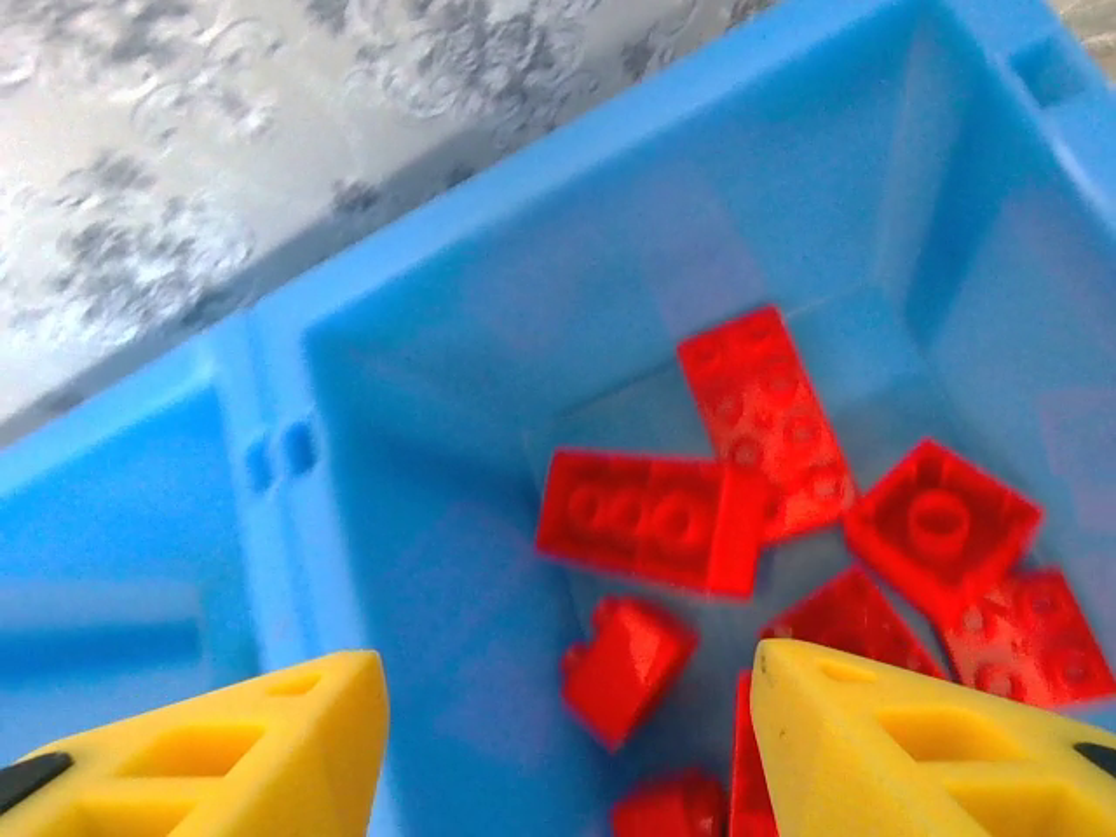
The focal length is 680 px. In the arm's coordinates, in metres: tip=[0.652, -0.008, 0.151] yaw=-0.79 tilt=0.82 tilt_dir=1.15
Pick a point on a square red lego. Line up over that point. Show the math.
Square red lego: pixel (1024, 646)
Going straight down, the gripper lands at: (715, 653)
Error right in the picture: about 0.076 m
Error up in the picture: about 0.002 m
Picture right, in the arm's axes = (cos(yaw), sin(yaw)) = (cos(-0.79), sin(-0.79)) = (0.704, -0.710)
Picture up, in the arm's axes = (-sin(yaw), cos(yaw)) = (0.710, 0.704)
Move = error right * picture right + error up * picture up = 0.076 * (0.704, -0.710) + 0.002 * (0.710, 0.704) = (0.055, -0.053) m
Target = tip + move = (0.652, -0.008) + (0.055, -0.053) = (0.707, -0.061) m
Length of the move = sqrt(0.055^2 + (-0.053)^2) = 0.076 m
Lined up already (within 0.02 m)? 0.076 >= 0.02, so no
